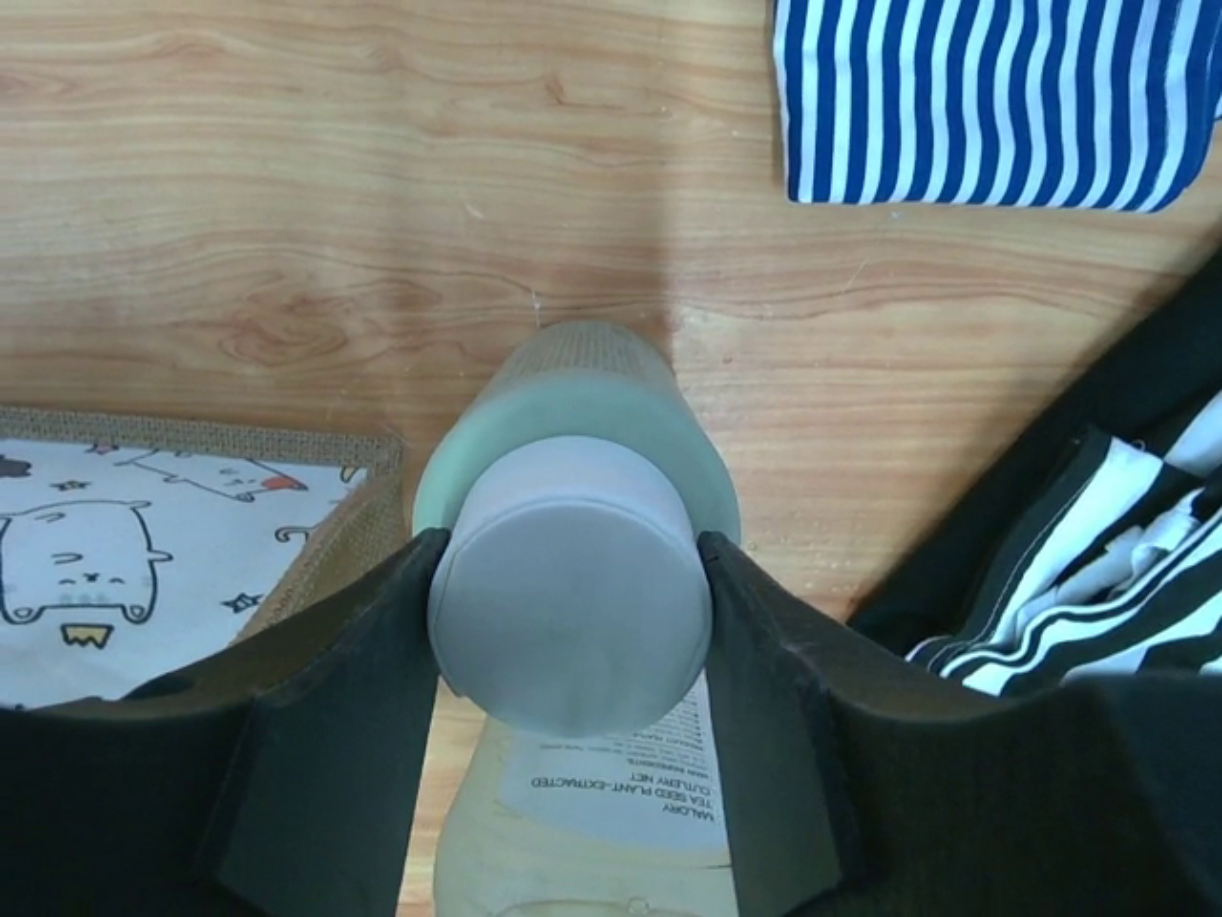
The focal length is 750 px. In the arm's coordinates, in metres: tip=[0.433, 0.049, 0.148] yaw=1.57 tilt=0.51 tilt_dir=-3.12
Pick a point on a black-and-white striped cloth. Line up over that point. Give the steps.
Black-and-white striped cloth: at (1117, 554)
Spot straight below the gripper: (573, 551)
Offset right in the picture ≈ 0.178 m
Offset up in the picture ≈ -0.047 m
Picture right, in the arm's axes = (cos(yaw), sin(yaw)) = (cos(1.57), sin(1.57)) = (0.001, 1.000)
Picture up, in the arm's axes = (-sin(yaw), cos(yaw)) = (-1.000, 0.001)
Move = offset right × picture right + offset up × picture up = 0.178 × (0.001, 1.000) + (-0.047) × (-1.000, 0.001) = (0.047, 0.178) m
Target = tip + move = (0.433, 0.049) + (0.047, 0.178) = (0.480, 0.227) m
Distance to move = √(0.047² + 0.178²) = 0.184 m
Lined up already (within 0.02 m)? 0.184 ≥ 0.02, so no
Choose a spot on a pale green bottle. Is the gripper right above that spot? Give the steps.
Pale green bottle: at (575, 402)
Spot straight below the gripper: (573, 551)
Offset right in the picture ≈ 0.000 m
Offset up in the picture ≈ 0.027 m
Picture right, in the arm's axes = (cos(yaw), sin(yaw)) = (cos(1.57), sin(1.57)) = (0.001, 1.000)
Picture up, in the arm's axes = (-sin(yaw), cos(yaw)) = (-1.000, 0.001)
Move = offset right × picture right + offset up × picture up = 0.000 × (0.001, 1.000) + 0.027 × (-1.000, 0.001) = (-0.027, 0.000) m
Target = tip + move = (0.433, 0.049) + (-0.027, 0.000) = (0.406, 0.049) m
Distance to move = √((-0.027)² + 0.000²) = 0.027 m
Lined up (within 0.02 m)? 0.027 ≥ 0.02, so no
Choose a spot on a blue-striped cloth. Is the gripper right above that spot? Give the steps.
Blue-striped cloth: at (993, 98)
Spot straight below the gripper: (573, 551)
Offset right in the picture ≈ 0.119 m
Offset up in the picture ≈ 0.094 m
Picture right, in the arm's axes = (cos(yaw), sin(yaw)) = (cos(1.57), sin(1.57)) = (0.001, 1.000)
Picture up, in the arm's axes = (-sin(yaw), cos(yaw)) = (-1.000, 0.001)
Move = offset right × picture right + offset up × picture up = 0.119 × (0.001, 1.000) + 0.094 × (-1.000, 0.001) = (-0.094, 0.119) m
Target = tip + move = (0.433, 0.049) + (-0.094, 0.119) = (0.339, 0.168) m
Distance to move = √((-0.094)² + 0.119²) = 0.152 m
Lined up (within 0.02 m)? 0.152 ≥ 0.02, so no
